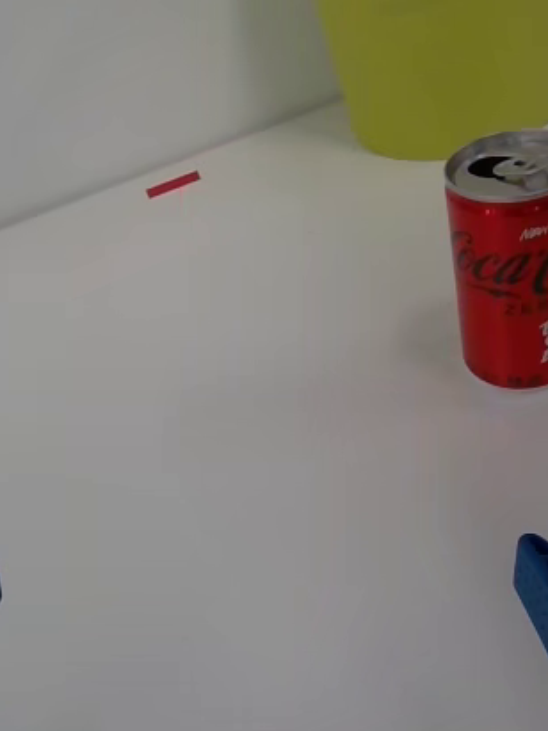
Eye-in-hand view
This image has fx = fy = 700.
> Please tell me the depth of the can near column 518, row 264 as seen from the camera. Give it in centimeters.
26.8
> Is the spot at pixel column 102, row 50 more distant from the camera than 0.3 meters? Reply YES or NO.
YES
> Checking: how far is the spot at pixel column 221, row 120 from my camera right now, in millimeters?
598
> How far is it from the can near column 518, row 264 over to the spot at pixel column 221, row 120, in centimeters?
39.8
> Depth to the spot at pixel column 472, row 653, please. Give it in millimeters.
228
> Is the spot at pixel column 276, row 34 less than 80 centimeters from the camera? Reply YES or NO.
YES
